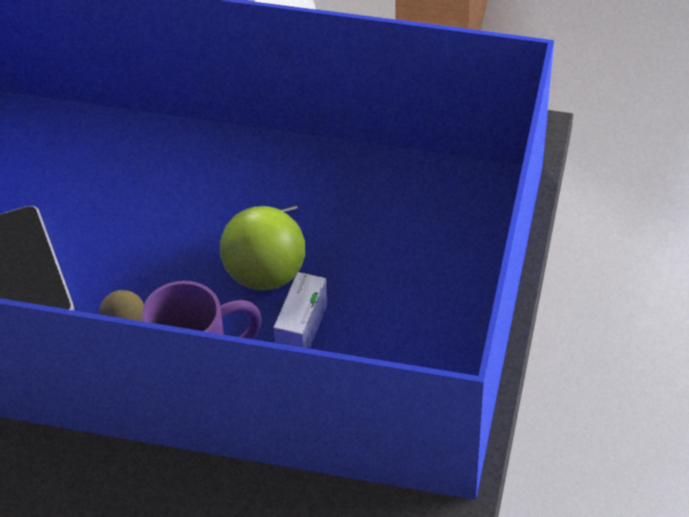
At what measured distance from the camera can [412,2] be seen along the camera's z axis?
2802 millimetres

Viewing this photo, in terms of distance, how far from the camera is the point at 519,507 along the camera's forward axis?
2377 mm

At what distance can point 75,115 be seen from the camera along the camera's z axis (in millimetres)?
1749

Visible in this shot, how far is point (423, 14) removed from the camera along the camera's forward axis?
2.816m

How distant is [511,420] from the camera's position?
1491 mm

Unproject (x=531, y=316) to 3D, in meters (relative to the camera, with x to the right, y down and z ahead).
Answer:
(0.174, 0.054, 1.566)

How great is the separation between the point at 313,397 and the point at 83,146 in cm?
47.7

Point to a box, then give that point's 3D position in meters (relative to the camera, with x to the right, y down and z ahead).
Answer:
(301, 311), at (-0.039, 0.048, 1.520)

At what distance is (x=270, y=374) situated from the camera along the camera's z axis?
1364mm

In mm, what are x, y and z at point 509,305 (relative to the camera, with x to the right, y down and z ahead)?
(146, 42, 1493)

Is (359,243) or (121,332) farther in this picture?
(359,243)

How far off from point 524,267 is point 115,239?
0.396 m

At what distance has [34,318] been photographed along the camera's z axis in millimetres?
1377

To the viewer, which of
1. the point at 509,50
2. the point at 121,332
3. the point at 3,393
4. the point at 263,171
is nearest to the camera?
the point at 121,332

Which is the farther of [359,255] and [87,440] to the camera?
[359,255]

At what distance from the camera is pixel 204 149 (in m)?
1.712

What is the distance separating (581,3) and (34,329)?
188.7cm

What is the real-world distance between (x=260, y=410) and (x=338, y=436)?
6.9 centimetres
